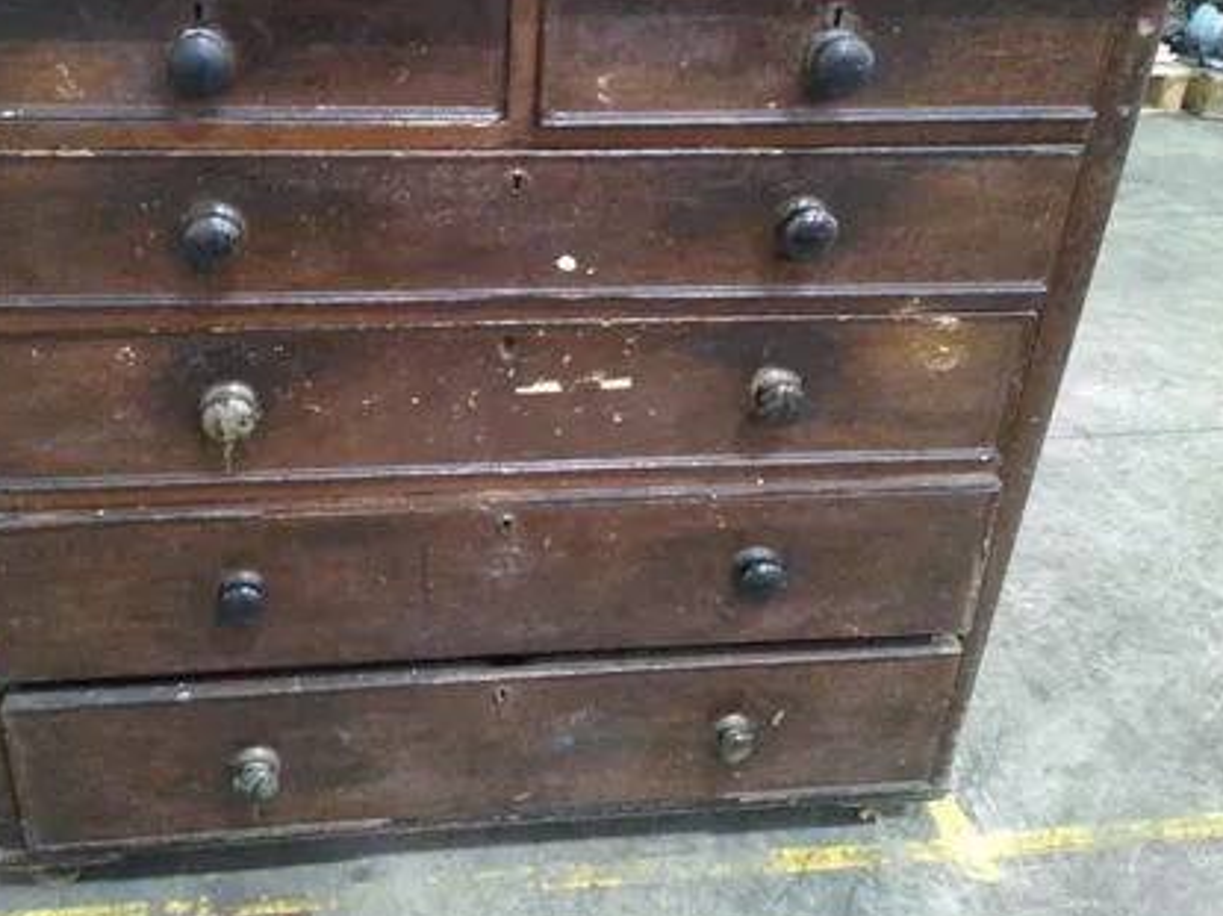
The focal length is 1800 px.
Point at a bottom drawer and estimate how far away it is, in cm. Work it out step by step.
Position in the image: (464, 737)
Edge pixels: (22, 773), (941, 711)
Size in the image = sqrt((941 - 22)^2 + (773 - 711)^2) = 921 px
True size ≈ 92.7 cm
Depth = focal length * true size / size in the image = 1800 * 92.7 / 921 = 181.2 cm
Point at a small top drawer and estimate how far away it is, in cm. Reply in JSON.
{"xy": [187, 45], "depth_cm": 143.7}
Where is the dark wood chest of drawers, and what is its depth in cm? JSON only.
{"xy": [472, 307], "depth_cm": 159.1}
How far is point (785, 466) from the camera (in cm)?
171.2
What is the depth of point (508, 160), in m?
1.53
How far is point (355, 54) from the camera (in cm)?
147.8
